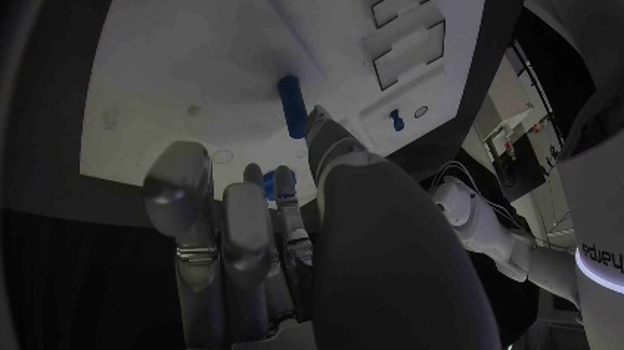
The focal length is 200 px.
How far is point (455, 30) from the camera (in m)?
0.147
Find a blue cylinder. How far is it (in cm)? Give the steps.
Position in the image: (294, 110)
Edge pixels: (286, 77), (301, 138)
Span in the image = √((301 − 286)² + (138 − 77)²) = 63 px
Real span ≈ 4.0 cm
Distance from the camera = focal length × real span ÷ span in the image = 200 × 4.0 ÷ 63 = 12.7 cm
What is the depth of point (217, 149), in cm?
18.2
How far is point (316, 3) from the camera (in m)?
0.103
